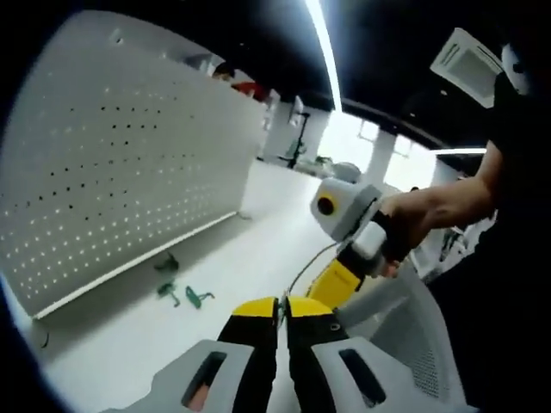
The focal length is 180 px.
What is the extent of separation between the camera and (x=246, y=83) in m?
3.324

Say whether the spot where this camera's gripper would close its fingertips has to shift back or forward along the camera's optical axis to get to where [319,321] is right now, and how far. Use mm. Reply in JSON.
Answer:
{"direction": "back", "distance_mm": 54}

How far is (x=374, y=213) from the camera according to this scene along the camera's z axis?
16.0 centimetres

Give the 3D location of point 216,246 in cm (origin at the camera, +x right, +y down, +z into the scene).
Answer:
(-15.0, 8.6, 42.1)

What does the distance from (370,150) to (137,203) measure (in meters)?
5.491

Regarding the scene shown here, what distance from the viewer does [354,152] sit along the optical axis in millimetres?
4721

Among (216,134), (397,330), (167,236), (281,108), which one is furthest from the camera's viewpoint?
(281,108)

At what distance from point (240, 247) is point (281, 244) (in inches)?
4.88

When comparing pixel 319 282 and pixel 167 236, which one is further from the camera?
pixel 167 236

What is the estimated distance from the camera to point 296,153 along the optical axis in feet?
7.467

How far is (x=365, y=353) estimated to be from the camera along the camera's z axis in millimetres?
43

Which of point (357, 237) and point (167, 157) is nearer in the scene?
point (357, 237)

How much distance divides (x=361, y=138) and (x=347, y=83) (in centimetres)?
181.2

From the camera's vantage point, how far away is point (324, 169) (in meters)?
3.423

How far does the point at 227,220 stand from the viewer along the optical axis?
21.99 inches

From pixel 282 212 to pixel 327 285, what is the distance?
63.3 centimetres

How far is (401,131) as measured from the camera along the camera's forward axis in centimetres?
408.2

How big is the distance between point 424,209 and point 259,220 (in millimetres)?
510

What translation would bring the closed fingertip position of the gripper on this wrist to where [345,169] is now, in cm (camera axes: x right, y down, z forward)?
(8.6, -10.2, 8.9)

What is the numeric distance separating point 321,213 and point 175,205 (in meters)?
0.299

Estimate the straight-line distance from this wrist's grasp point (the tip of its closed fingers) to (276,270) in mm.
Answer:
294

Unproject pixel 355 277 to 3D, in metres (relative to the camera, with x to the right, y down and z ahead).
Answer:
(0.055, 0.047, 0.116)

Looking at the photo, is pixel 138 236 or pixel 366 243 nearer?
pixel 366 243

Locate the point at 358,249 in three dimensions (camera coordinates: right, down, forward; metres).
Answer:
(0.062, 0.030, 0.130)

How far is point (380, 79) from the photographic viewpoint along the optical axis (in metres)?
2.516

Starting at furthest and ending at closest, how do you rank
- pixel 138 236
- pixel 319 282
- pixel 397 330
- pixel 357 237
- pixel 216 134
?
1. pixel 216 134
2. pixel 138 236
3. pixel 397 330
4. pixel 357 237
5. pixel 319 282

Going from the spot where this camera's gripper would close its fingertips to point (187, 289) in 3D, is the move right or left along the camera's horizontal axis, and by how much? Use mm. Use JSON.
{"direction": "left", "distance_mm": 152}
